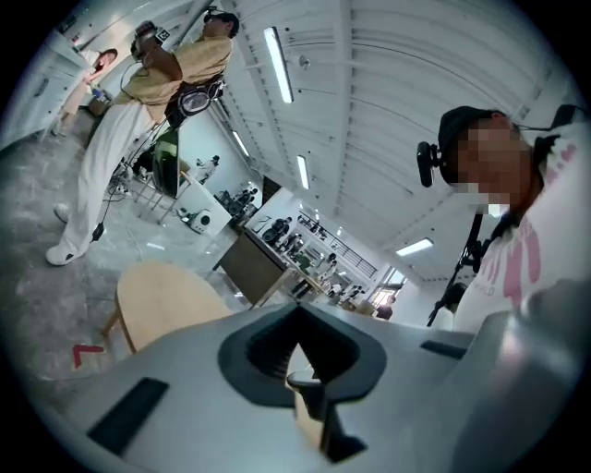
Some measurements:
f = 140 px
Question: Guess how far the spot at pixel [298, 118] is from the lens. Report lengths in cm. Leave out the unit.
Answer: 220.9

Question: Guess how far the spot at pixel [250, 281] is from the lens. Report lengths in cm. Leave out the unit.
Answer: 154.1

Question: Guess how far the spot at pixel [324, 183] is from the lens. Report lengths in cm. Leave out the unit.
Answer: 347.5

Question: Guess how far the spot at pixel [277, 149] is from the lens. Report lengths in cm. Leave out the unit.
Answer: 338.4

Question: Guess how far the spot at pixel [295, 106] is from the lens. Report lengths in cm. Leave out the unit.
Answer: 198.8

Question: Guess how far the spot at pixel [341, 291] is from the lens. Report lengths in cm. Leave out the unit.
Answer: 392.4

